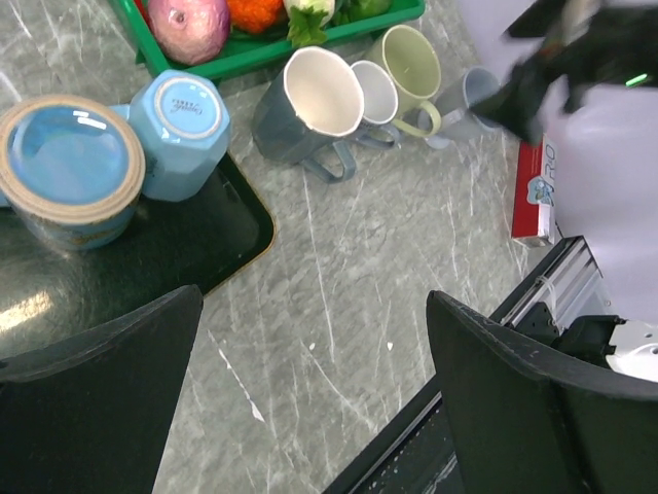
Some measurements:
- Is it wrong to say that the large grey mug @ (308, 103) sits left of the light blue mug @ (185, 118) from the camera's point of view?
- yes
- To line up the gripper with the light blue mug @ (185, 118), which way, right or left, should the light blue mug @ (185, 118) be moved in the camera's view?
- right
